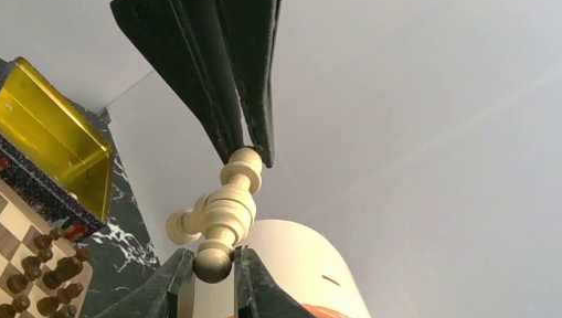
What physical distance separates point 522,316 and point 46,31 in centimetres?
73.8

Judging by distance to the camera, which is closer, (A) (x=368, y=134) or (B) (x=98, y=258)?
(B) (x=98, y=258)

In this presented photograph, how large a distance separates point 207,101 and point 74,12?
0.605 m

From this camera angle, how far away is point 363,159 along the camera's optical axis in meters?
0.695

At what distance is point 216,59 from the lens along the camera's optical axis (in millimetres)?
177

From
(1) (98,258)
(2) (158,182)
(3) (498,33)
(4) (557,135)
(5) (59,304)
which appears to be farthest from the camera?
(2) (158,182)

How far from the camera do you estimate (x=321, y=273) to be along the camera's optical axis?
0.458 meters

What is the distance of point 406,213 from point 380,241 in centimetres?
5.1

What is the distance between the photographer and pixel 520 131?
0.643 m

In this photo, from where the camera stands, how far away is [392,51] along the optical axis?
0.733 m

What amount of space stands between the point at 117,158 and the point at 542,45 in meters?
0.634

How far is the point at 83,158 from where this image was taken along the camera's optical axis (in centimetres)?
63.5

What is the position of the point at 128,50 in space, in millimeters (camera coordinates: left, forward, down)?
(256, 797, -181)

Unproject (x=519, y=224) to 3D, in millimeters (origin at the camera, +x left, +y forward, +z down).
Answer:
(-290, 608, 82)

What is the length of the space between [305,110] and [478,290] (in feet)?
1.133

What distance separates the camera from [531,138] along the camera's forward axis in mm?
636

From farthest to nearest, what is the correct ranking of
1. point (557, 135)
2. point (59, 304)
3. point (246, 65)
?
point (557, 135)
point (59, 304)
point (246, 65)

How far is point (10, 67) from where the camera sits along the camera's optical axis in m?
0.523

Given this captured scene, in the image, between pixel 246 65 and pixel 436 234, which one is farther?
pixel 436 234

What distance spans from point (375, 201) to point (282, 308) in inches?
23.44

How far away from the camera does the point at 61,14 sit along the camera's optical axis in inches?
26.75

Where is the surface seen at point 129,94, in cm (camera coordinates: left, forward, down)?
(27.6, 85.9, -11.7)

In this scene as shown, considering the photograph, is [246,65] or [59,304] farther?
[59,304]
